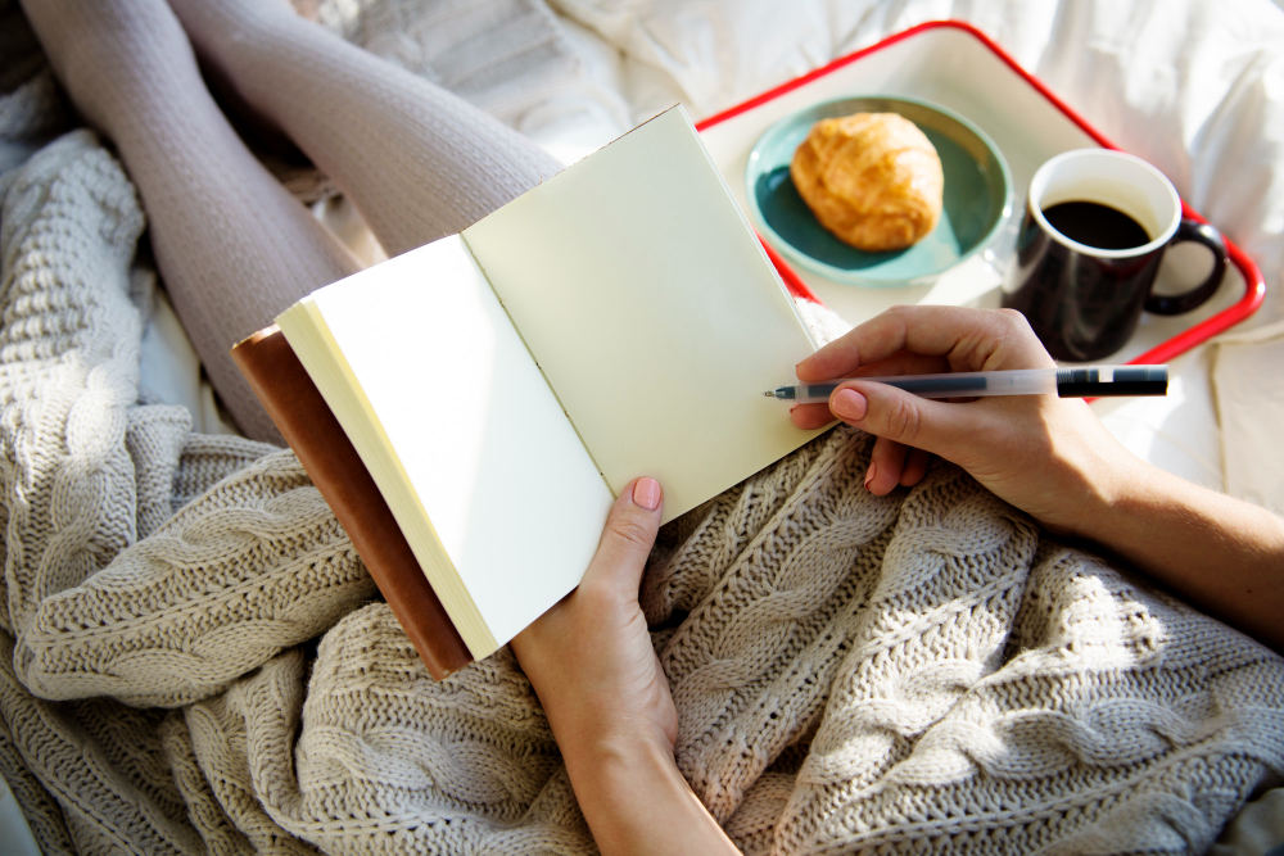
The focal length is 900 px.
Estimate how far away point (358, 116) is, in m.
0.628
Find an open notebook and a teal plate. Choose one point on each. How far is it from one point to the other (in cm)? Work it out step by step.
Open notebook: at (559, 370), depth ~ 42.3 cm
Teal plate: at (891, 268), depth ~ 64.7 cm
Offset across the image ~ 23.6 cm
Depth offset = 64.7 - 42.3 = 22.4 cm
Distance = sqrt(offset across the image**2 + depth offset**2) = sqrt(23.6**2 + 22.4**2) = 32.5 cm
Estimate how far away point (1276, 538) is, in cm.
40.8
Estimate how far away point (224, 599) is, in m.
0.447
